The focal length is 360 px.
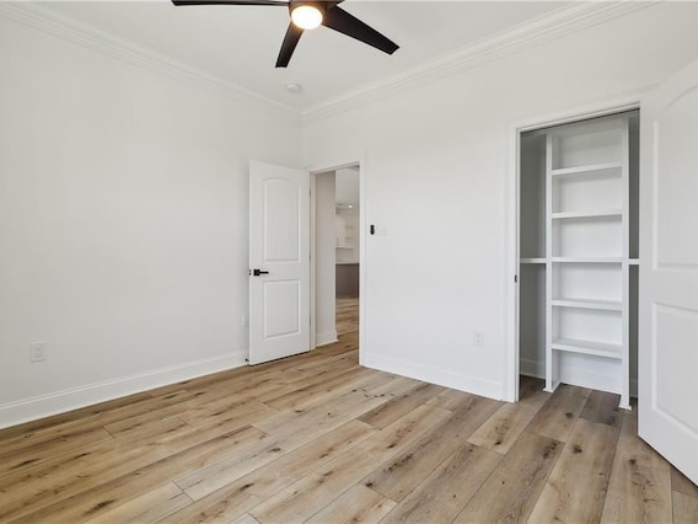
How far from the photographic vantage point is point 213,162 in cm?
341

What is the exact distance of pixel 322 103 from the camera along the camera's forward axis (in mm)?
3882

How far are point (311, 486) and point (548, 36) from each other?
3173 millimetres

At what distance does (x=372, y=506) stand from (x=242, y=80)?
3527mm

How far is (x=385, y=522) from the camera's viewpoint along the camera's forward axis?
147cm

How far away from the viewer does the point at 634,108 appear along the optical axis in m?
2.29

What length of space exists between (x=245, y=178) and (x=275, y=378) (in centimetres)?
198

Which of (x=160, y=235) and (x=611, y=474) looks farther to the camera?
(x=160, y=235)

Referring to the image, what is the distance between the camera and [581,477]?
5.83 ft

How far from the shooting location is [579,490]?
66.2 inches

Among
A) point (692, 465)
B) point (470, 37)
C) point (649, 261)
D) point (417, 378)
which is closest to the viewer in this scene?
point (692, 465)

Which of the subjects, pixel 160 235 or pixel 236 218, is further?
pixel 236 218

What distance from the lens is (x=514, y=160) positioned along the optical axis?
2706mm

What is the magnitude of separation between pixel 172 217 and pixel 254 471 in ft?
7.29

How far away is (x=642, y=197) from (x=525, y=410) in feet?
5.16

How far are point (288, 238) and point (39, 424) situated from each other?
2.46 meters

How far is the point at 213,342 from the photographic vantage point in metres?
3.42

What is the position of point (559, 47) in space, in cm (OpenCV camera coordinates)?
(146, -149, 250)

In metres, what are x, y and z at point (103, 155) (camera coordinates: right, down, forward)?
(-1.87, -0.81, 2.73)

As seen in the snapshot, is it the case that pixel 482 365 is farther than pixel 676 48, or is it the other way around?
pixel 482 365

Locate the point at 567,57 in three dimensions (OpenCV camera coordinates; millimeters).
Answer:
(1497, -1405, 2473)

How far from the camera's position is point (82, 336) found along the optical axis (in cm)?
265

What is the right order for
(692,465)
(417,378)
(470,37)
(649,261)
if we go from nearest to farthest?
(692,465)
(649,261)
(470,37)
(417,378)
